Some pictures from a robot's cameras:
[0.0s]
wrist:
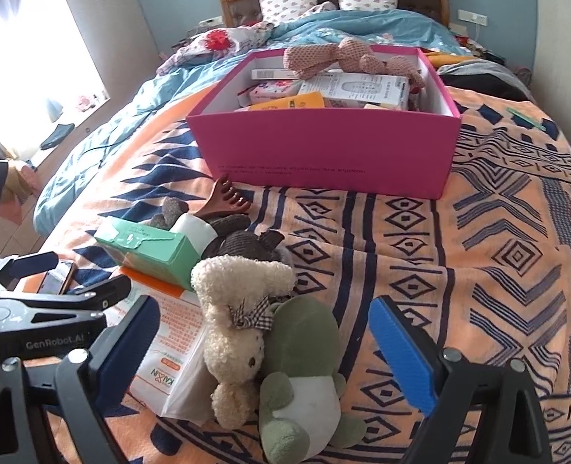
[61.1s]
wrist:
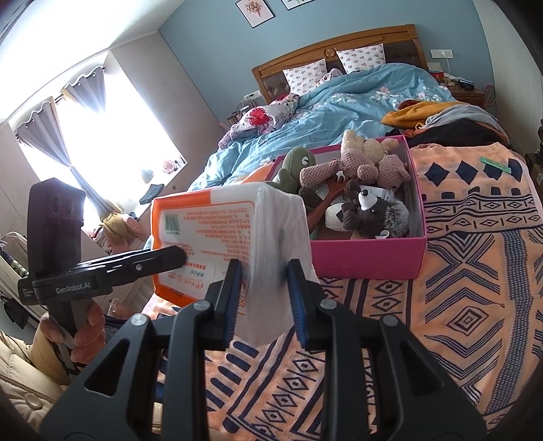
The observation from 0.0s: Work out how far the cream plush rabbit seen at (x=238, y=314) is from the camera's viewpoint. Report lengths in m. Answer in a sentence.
The cream plush rabbit seen at (x=238, y=314) has a depth from the camera of 0.145 meters.
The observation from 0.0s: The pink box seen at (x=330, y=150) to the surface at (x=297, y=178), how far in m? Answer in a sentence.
The straight-line distance between the pink box seen at (x=330, y=150) and the surface at (x=297, y=178) is 0.060 meters.
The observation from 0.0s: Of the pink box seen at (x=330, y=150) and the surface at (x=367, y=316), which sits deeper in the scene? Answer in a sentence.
Of the pink box seen at (x=330, y=150) and the surface at (x=367, y=316), the camera is farther from the pink box seen at (x=330, y=150).
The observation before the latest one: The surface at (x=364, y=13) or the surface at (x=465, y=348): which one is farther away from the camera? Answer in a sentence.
Checking the surface at (x=364, y=13) against the surface at (x=465, y=348), the farther from the camera turns out to be the surface at (x=364, y=13).
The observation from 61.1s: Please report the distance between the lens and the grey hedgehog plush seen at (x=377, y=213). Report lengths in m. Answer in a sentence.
From where the picture was taken, the grey hedgehog plush seen at (x=377, y=213) is about 0.225 meters away.
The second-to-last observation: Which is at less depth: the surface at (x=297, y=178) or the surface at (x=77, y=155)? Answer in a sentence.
Of the surface at (x=297, y=178) and the surface at (x=77, y=155), the camera is closer to the surface at (x=297, y=178).
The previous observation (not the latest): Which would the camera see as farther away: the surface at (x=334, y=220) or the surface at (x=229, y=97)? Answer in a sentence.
Between the surface at (x=334, y=220) and the surface at (x=229, y=97), the object deeper in the scene is the surface at (x=229, y=97).
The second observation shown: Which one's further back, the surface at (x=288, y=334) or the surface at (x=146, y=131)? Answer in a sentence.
Of the surface at (x=288, y=334) and the surface at (x=146, y=131), the one with the larger depth is the surface at (x=146, y=131).
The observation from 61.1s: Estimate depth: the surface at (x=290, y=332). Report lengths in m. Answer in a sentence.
Looking through the camera, the surface at (x=290, y=332) is about 0.291 meters away.
